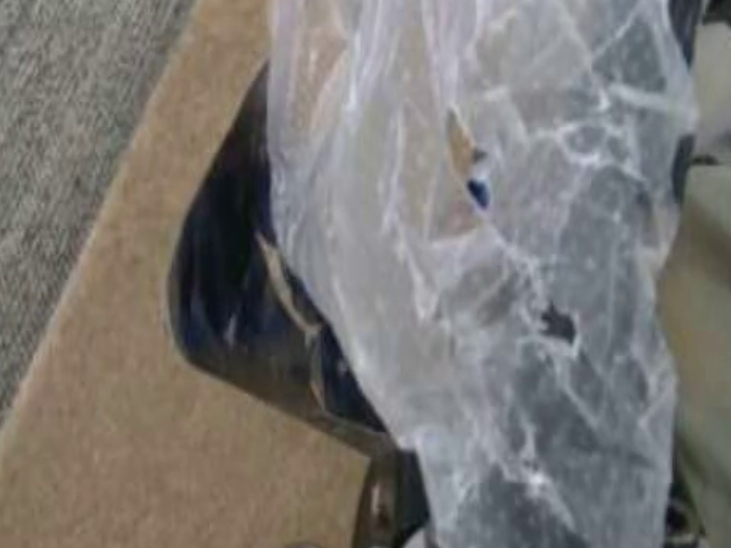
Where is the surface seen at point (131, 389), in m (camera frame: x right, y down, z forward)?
(-0.130, 0.050, 0.450)

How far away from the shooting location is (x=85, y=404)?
445 mm

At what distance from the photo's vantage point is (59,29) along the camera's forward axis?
1.749ft

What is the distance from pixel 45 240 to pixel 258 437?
0.16 metres

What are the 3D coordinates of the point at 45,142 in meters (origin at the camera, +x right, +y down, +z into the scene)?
(-0.195, -0.060, 0.506)

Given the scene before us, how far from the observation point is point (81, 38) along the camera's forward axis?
1.748 ft

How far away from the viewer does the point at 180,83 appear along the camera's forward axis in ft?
1.71

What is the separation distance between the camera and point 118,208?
48.8cm

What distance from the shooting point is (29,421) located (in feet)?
1.45

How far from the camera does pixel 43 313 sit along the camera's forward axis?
47.0cm

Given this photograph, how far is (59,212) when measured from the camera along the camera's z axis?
0.49 metres

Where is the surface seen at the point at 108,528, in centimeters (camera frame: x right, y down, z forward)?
(-13.5, 10.2, 42.3)

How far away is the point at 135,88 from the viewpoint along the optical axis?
0.52 metres
